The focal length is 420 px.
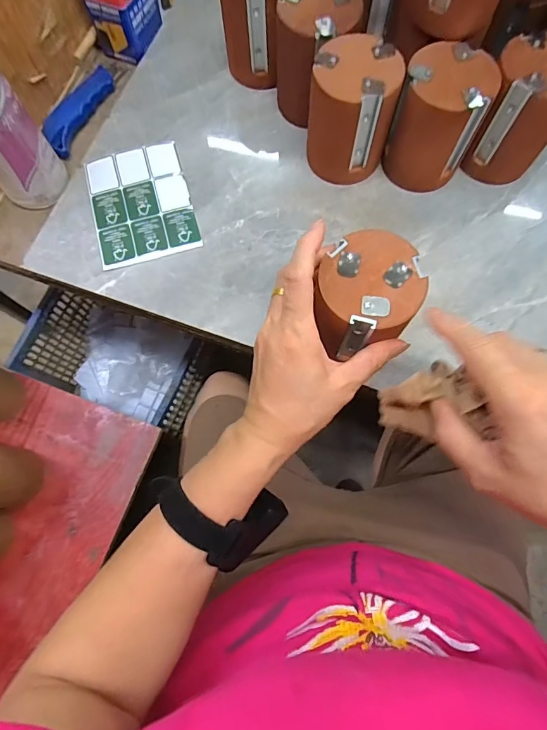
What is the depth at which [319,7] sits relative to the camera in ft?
1.23

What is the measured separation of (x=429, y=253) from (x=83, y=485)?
1.851 feet

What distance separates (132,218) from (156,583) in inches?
13.60

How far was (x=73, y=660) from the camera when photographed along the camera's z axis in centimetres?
24.8

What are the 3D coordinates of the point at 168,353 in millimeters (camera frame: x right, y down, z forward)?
(-259, -29, 1024)

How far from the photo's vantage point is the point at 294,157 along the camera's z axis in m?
0.46

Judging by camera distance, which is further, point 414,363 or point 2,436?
point 2,436

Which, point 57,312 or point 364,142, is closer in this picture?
point 364,142

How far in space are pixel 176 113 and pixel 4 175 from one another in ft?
0.63

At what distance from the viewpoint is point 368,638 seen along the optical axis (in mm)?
280

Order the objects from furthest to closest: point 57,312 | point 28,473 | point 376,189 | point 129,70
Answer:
point 57,312, point 28,473, point 129,70, point 376,189

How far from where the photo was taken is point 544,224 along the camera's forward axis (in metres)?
0.42

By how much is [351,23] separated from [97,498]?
0.65 metres

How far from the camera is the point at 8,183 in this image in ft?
1.37

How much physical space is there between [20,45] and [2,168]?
14.0 cm

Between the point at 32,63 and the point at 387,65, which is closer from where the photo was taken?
the point at 387,65

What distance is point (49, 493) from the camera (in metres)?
0.63

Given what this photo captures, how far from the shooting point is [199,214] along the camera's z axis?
1.430 ft

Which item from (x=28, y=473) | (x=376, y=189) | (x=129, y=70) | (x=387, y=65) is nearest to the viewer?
(x=387, y=65)

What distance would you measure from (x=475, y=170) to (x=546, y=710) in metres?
0.44

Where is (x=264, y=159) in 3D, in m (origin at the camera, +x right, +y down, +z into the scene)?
(-0.010, -0.225, 0.456)

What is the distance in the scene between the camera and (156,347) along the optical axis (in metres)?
1.01

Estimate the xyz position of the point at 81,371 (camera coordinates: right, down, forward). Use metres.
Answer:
(-0.489, 0.015, 1.065)
